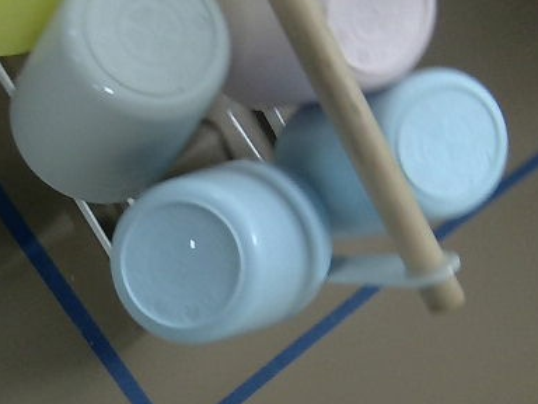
1. Planning a pinch grasp on the light-blue cup at x=222, y=251: how wide is it?
A. 3 cm
B. 6 cm
B.
2. Give me the range from the camera to the light-blue cup at x=222, y=251.
A. 81 cm
B. 11 cm
C. 22 cm
D. 42 cm
C.
